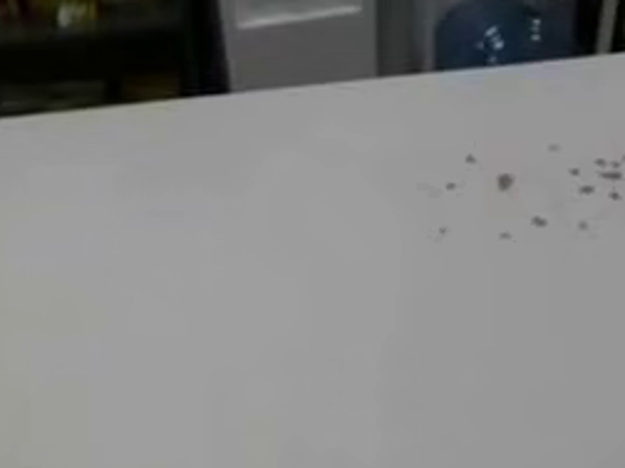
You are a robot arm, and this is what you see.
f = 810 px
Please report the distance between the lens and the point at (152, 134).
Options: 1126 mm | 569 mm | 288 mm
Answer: 569 mm
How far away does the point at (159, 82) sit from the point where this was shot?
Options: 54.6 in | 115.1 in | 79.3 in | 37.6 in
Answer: 79.3 in
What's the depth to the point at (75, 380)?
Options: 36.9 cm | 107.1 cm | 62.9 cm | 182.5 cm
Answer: 36.9 cm
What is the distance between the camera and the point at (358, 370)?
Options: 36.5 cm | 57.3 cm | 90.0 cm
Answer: 36.5 cm
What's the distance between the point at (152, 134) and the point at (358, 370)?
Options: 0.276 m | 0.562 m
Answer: 0.276 m
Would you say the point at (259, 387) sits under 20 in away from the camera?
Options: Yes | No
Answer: Yes
